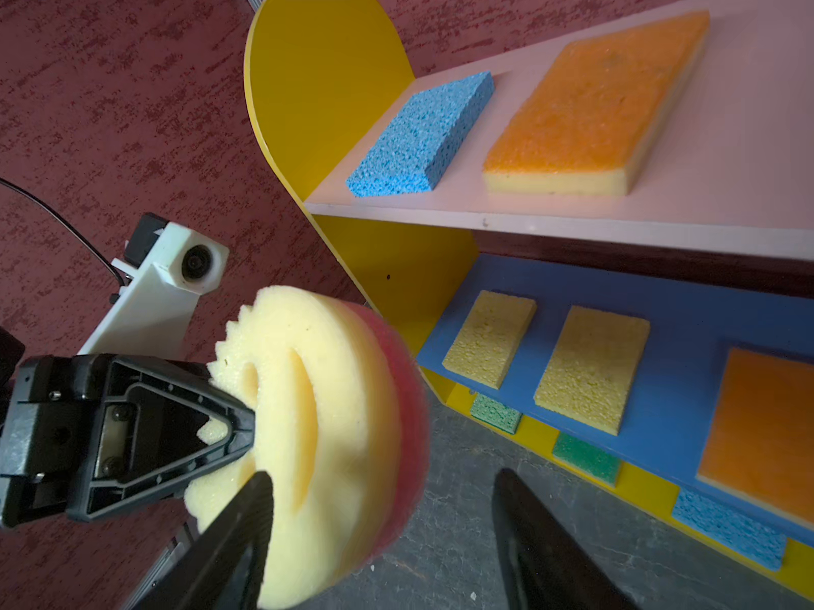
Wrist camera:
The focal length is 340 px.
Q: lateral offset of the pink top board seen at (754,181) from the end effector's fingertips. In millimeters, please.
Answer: 143mm right
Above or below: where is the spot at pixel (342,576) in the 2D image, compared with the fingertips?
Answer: below
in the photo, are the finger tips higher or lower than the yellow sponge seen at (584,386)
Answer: lower
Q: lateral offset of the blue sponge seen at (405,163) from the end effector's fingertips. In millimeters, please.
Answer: 23mm right
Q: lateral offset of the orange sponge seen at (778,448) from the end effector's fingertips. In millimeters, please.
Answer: 300mm right
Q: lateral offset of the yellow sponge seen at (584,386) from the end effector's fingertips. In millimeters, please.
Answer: 213mm right
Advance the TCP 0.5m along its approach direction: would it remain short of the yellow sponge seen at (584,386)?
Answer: no
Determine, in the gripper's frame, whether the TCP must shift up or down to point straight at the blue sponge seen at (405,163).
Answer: up
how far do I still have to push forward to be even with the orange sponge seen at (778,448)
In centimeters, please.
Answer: 11.4cm
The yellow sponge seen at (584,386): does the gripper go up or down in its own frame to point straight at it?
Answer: down
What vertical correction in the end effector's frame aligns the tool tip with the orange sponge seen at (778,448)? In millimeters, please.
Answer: 121mm down
